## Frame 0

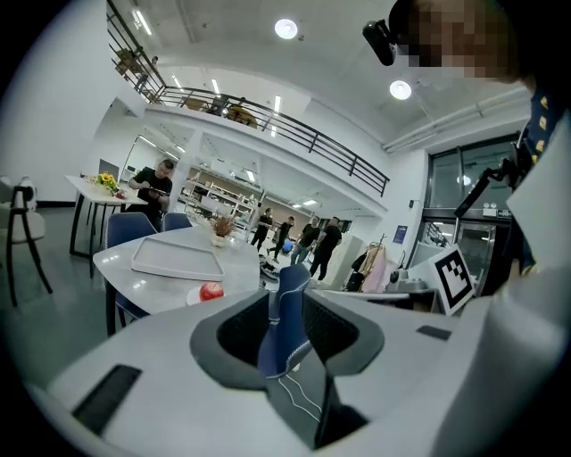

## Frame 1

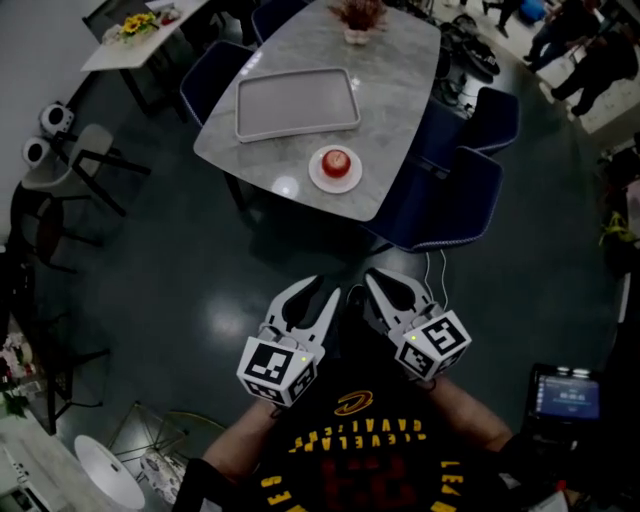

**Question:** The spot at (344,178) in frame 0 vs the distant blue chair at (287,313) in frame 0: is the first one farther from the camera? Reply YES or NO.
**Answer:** YES

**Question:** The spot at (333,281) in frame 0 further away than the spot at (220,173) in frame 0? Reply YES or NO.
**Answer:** YES

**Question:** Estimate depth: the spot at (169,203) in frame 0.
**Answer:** 1.53m

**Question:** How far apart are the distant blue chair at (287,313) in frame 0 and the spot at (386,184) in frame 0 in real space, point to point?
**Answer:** 4.53m

